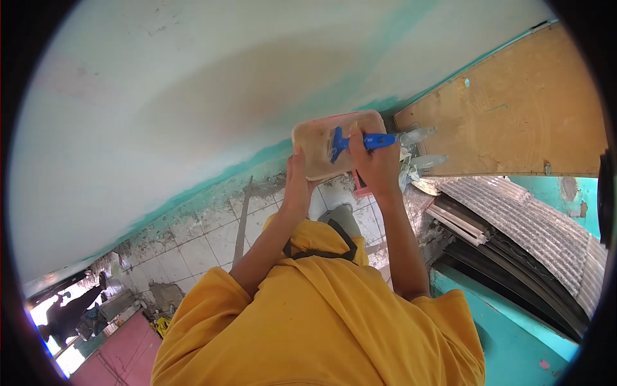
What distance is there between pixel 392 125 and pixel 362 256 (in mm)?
1234

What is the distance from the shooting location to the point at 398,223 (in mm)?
313

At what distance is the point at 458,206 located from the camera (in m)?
1.163

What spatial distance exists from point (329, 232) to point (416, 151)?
74.9cm

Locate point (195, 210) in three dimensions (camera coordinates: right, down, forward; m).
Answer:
(-0.860, 0.084, 1.280)

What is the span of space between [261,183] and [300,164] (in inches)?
40.42

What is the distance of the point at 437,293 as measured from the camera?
4.574 feet

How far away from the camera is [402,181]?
0.874 m

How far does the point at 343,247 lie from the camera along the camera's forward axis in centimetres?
46.0

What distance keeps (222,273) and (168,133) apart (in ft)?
1.981

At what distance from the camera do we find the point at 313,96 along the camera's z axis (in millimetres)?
563

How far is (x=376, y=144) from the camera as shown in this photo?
270 mm

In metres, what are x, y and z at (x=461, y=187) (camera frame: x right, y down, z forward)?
(1.217, -0.096, 1.270)

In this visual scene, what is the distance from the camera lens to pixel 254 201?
4.303ft

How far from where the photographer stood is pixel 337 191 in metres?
1.354

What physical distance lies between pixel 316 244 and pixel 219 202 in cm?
107.4

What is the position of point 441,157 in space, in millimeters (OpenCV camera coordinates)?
(532, -174, 675)
